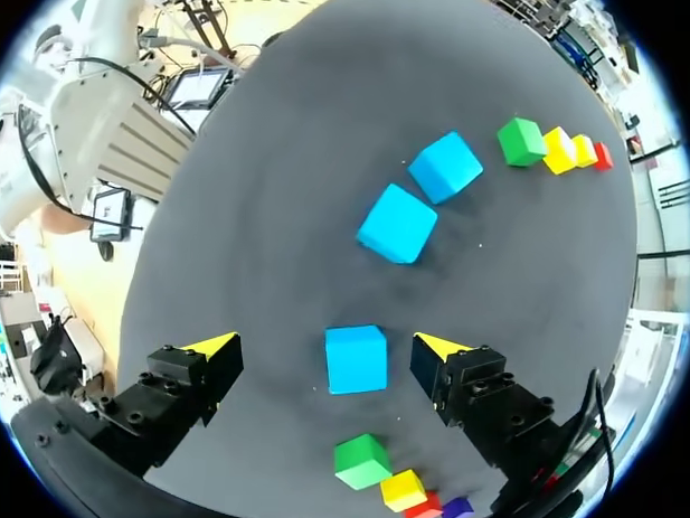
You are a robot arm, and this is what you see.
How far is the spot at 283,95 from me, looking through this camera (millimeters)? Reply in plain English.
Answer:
The distance between the lens and the spot at 283,95 is 140 millimeters.
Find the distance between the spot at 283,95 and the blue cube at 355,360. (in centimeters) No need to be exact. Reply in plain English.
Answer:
The distance of the spot at 283,95 from the blue cube at 355,360 is about 18 centimeters.
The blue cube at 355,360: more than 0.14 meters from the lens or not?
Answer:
no
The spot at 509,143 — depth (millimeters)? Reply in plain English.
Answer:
The spot at 509,143 has a depth from the camera of 138 millimeters.
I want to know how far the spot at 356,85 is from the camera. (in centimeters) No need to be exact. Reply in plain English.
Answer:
The estimated depth of the spot at 356,85 from the camera is 14 centimeters.
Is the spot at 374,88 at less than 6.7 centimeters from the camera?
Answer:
no
